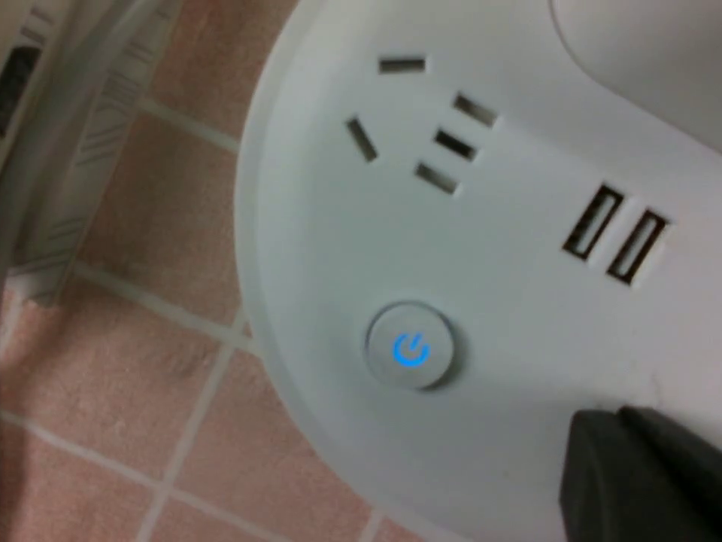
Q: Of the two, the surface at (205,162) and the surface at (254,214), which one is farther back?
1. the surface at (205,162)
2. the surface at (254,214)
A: 1.
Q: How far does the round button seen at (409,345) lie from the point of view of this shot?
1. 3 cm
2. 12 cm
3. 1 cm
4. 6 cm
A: 2.
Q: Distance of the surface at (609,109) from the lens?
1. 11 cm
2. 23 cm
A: 1.
